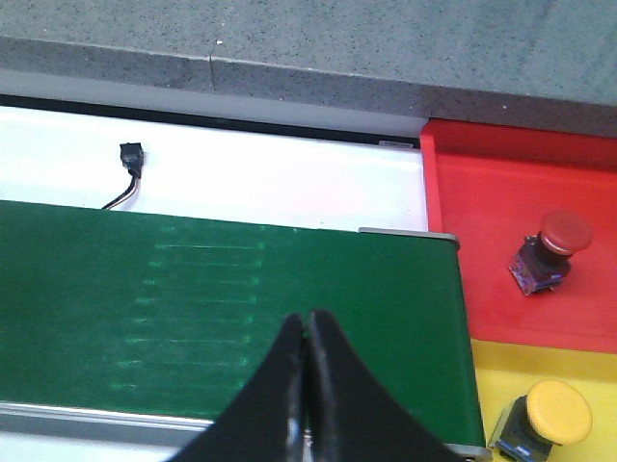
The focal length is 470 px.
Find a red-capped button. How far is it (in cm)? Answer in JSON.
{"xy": [566, 231], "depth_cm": 37.0}
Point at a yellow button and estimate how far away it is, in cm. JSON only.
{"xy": [557, 409], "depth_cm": 28.6}
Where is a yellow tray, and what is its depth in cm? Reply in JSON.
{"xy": [508, 368], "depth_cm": 37.3}
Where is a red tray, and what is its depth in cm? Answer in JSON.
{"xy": [496, 178], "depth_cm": 50.4}
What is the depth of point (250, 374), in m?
0.298
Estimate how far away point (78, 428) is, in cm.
30.8
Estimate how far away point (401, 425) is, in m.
0.068
